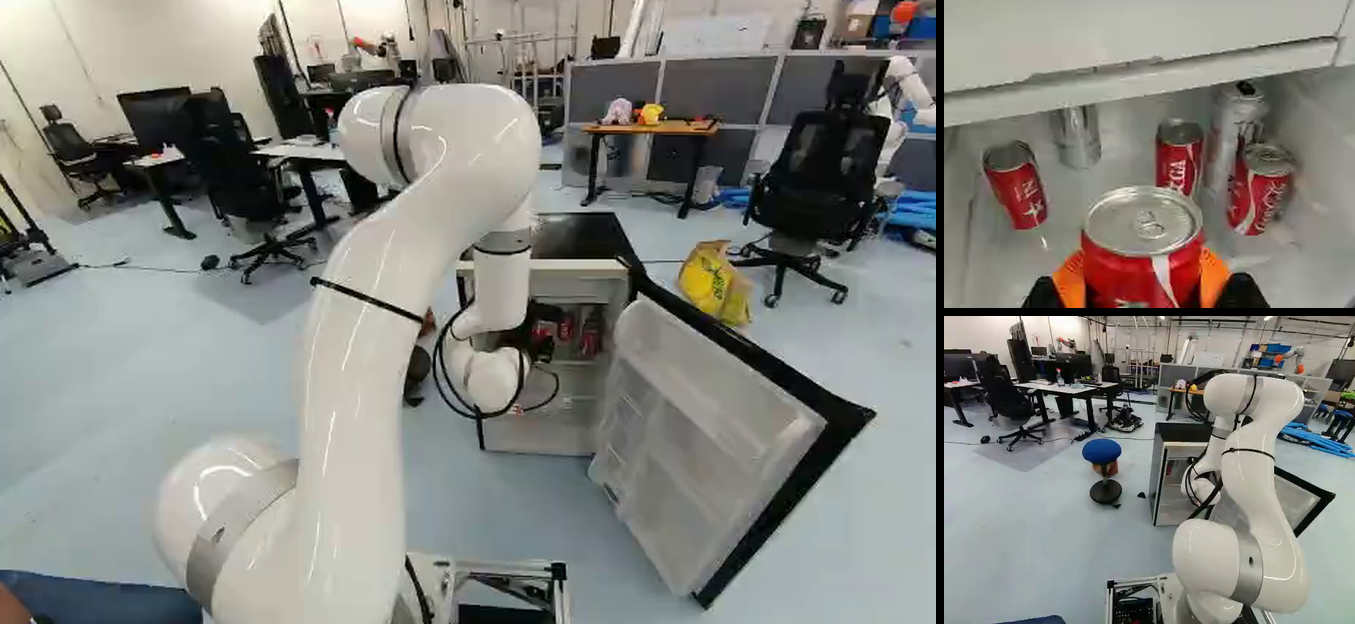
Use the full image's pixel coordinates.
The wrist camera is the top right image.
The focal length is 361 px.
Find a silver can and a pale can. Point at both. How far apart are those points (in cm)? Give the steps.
Silver can: at (1077, 136), depth ≈ 49.7 cm
Pale can: at (1234, 126), depth ≈ 40.1 cm
Offset across the image ≈ 19.1 cm
Depth offset = 49.7 - 40.1 = 9.6 cm
Total distance = sqrt(offset across the image^2 + depth offset^2) = sqrt(19.1^2 + 9.6^2) = 21.4 cm
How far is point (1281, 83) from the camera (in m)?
0.392
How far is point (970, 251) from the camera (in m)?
0.447
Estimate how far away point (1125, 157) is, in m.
0.567
